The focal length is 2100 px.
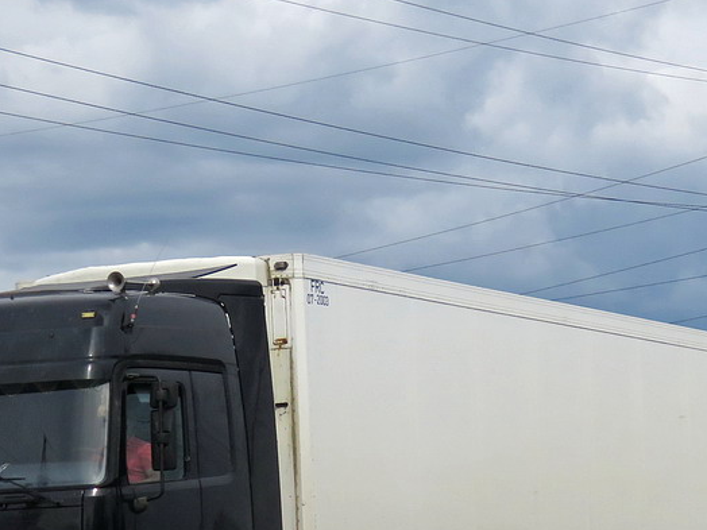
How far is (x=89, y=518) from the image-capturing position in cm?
1402

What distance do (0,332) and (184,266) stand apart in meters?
2.07

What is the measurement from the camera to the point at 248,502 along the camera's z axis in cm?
1531

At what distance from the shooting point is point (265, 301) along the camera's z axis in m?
16.0

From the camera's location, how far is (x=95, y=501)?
46.1 feet

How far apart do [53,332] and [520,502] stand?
17.9 ft

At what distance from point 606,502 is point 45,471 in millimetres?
7072

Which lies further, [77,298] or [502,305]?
[502,305]

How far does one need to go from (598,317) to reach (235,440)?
5753 millimetres

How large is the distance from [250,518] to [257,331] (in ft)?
4.76

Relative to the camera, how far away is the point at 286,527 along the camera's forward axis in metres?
15.7

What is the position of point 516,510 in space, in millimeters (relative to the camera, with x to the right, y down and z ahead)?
(1419, 2143, 18283)

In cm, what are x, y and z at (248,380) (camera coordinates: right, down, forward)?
(-78, 86, 1557)

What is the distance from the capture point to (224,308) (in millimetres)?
15673

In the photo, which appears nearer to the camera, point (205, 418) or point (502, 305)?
point (205, 418)

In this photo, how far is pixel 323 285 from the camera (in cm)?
1619

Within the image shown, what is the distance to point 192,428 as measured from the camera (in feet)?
48.8

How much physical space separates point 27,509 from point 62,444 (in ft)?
1.66

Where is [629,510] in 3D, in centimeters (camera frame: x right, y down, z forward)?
(263, 234, 1998)

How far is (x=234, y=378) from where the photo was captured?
1541 cm
